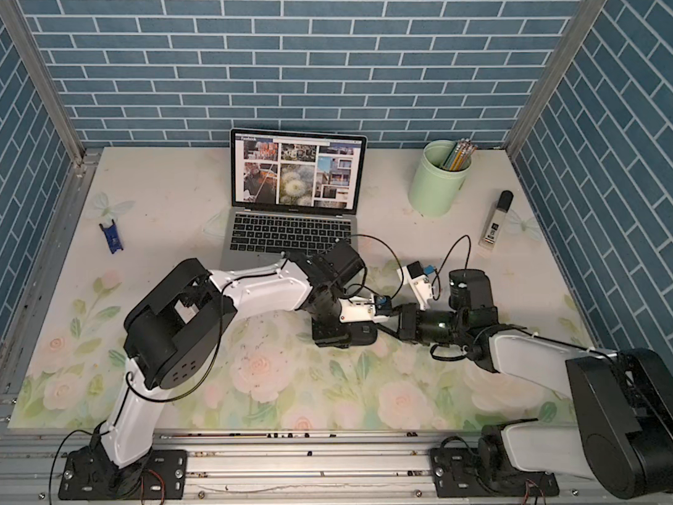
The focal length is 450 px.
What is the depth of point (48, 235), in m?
1.117
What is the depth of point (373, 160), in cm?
123.0
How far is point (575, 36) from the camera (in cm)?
98.1
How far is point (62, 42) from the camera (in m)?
1.015
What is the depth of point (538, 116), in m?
1.152
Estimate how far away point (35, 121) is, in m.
1.071
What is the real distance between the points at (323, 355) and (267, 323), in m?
0.129
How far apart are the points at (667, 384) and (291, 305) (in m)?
0.427
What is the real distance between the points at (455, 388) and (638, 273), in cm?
39.5
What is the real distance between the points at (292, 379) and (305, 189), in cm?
41.5
